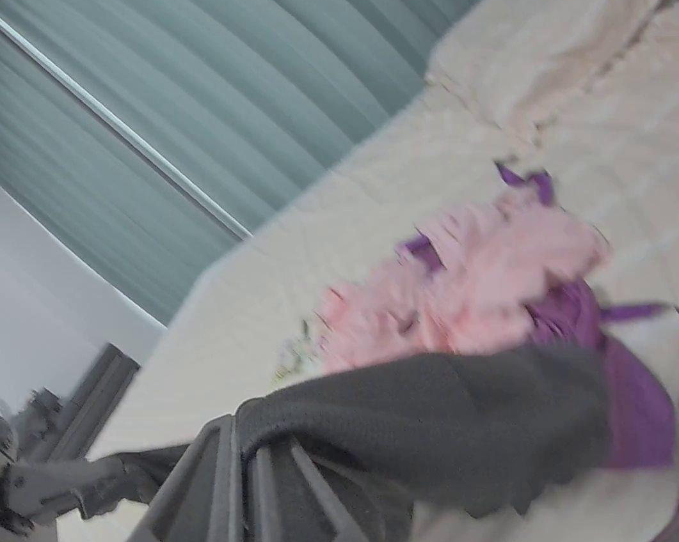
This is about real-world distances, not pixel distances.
Question: What is the Euclidean distance between point (143, 260) and point (54, 188)?
Answer: 96 cm

Question: Would you say point (363, 84) or point (134, 317) is farther from the camera?
Answer: point (134, 317)

Question: Which has the larger distance to the camera, point (143, 260) or point (199, 204)?
Answer: point (143, 260)

